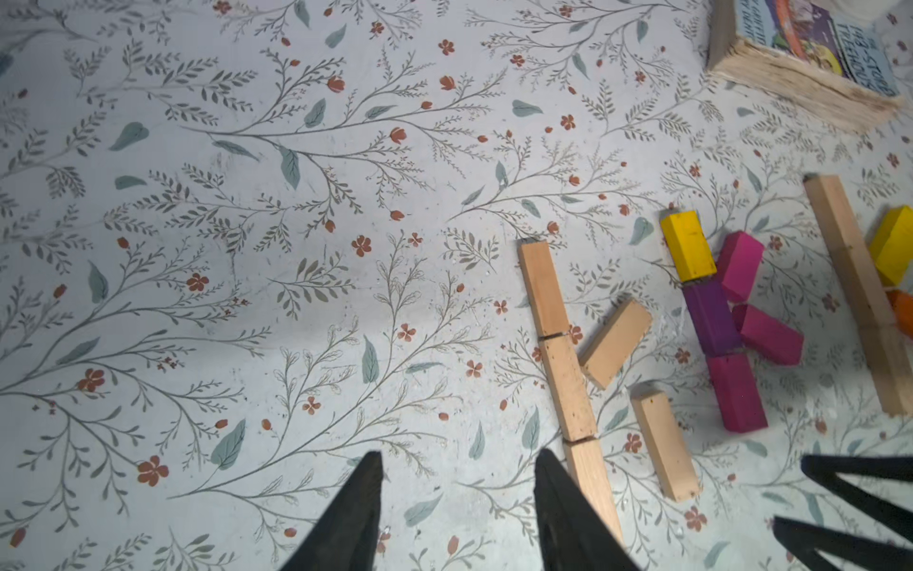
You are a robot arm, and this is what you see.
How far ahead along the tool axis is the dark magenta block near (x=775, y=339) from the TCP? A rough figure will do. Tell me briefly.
0.17 meters forward.
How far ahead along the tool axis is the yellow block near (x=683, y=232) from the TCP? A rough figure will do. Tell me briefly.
0.22 meters forward.
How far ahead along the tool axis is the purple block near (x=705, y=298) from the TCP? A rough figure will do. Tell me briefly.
0.19 meters forward.
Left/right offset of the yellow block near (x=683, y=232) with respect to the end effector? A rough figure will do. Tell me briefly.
I'd say 0.21 meters right.
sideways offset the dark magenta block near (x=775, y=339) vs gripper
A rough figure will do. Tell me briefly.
Around 0.29 meters right.
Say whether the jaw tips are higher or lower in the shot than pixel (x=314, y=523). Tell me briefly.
In the shot, the jaw tips appear higher than pixel (x=314, y=523).
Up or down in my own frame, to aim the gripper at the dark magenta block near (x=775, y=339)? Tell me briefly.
Move the gripper down.
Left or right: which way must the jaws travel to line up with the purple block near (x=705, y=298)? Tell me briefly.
Right, I think.
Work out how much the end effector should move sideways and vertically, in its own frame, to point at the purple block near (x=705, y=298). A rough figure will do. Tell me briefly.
Shift 0.22 meters right and 0.05 meters down.
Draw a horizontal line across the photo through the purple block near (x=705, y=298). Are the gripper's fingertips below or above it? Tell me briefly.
The gripper's fingertips appear below the purple block near (x=705, y=298) in the photo.
